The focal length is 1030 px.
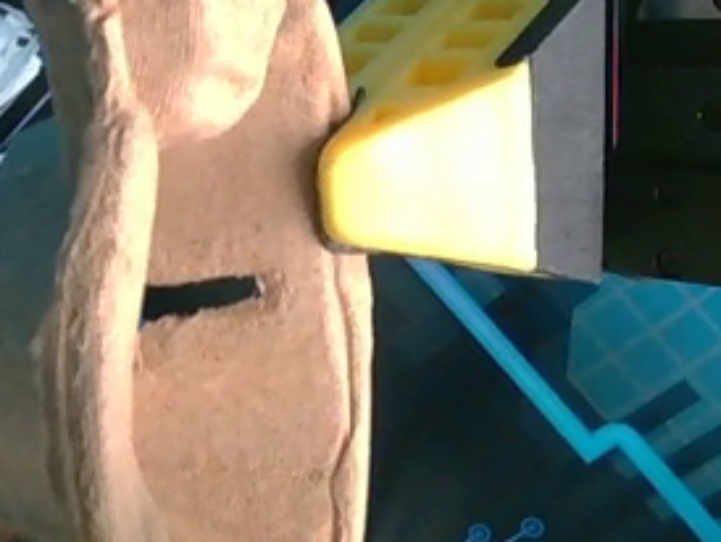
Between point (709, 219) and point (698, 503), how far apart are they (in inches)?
24.22

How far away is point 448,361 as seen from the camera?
2.543ft

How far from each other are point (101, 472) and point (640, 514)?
759mm

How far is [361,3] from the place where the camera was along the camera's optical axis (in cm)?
20.3

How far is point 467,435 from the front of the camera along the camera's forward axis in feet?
2.60

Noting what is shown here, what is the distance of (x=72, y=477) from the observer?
0.249 feet

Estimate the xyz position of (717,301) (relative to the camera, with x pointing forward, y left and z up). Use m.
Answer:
(0.708, -0.245, -0.021)

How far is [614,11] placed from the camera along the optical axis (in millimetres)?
199

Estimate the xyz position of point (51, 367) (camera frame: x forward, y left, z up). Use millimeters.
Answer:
(76, 23, -7)

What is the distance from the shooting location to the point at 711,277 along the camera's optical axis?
0.685 ft

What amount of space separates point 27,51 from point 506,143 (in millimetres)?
421

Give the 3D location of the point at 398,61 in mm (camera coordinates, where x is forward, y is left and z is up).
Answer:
(169, -6, 35)

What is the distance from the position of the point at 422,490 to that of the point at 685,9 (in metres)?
0.66

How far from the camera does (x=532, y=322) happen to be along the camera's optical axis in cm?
74.6

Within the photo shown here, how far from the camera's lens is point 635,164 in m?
0.21

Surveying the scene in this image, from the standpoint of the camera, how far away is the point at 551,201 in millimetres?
174
